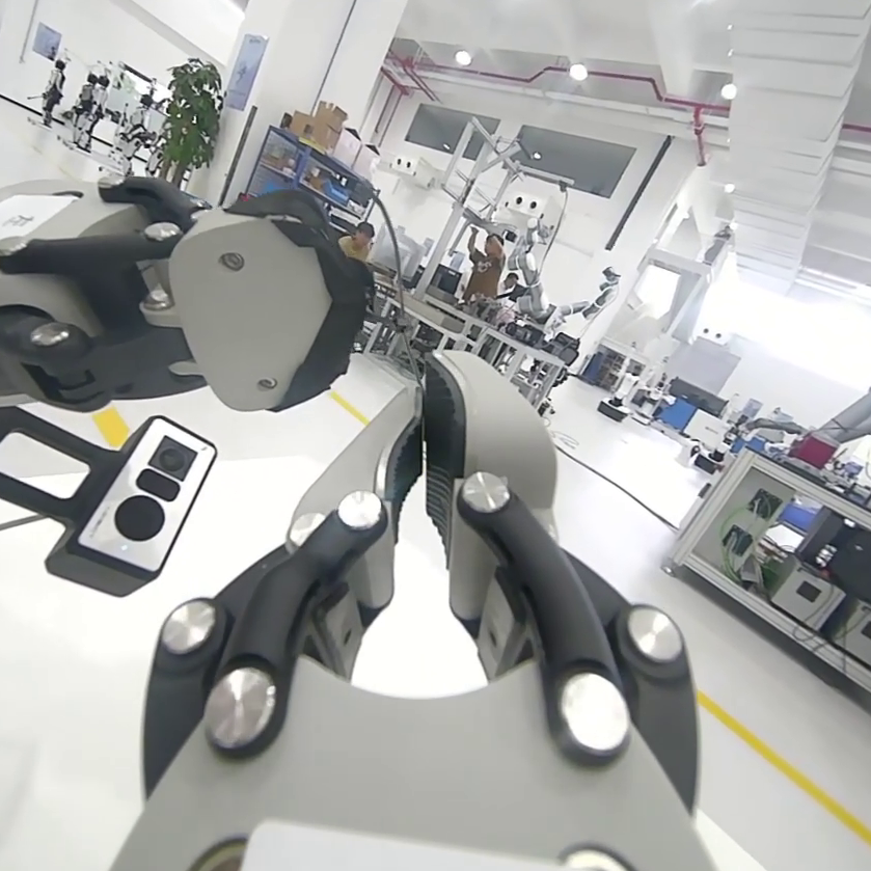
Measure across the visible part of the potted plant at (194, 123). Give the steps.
True size ≈ 53.2 cm
Endpoints: (166, 118), (218, 127)
Size in pixels = √((218 - 166)² + (127 - 118)²) = 53 px
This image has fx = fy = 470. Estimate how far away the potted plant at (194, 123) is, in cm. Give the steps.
Depth = focal length × true size / size in pixels = 470 × 53.2 / 53 = 471.8 cm
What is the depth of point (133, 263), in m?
0.12
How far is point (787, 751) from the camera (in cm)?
181.5
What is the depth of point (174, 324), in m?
0.12
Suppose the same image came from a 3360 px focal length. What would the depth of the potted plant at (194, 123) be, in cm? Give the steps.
Depth = focal length × true size / size in pixels = 3360 × 53.2 / 53 = 3372.7 cm
